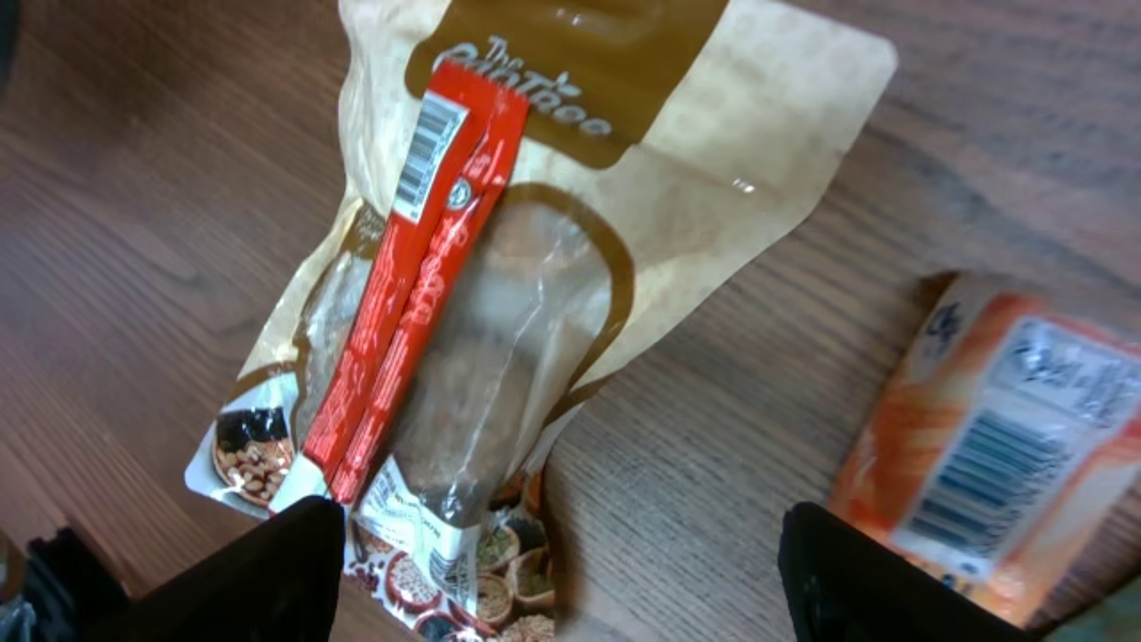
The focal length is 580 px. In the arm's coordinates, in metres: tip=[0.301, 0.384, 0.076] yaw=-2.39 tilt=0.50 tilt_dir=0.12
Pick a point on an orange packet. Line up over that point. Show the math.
Orange packet: pixel (988, 471)
Where the gripper would land: (679, 403)
Offset right in the picture ≈ 0.063 m
Offset up in the picture ≈ 0.011 m, ignoring height (the point only appears below the landing spot because of the viewpoint)
Picture right, in the arm's axes = (cos(yaw), sin(yaw)) = (cos(-2.39), sin(-2.39)) = (-0.731, -0.683)
Picture up, in the arm's axes = (-sin(yaw), cos(yaw)) = (0.683, -0.731)
Move = offset right × picture right + offset up × picture up = 0.063 × (-0.731, -0.683) + 0.011 × (0.683, -0.731) = (-0.039, -0.051) m
New position = tip + move = (0.301, 0.384) + (-0.039, -0.051) = (0.262, 0.333) m
Length of the move = √((-0.039)² + (-0.051)²) = 0.064 m
Already lined up (within 0.02 m)? 0.064 ≥ 0.02, so no
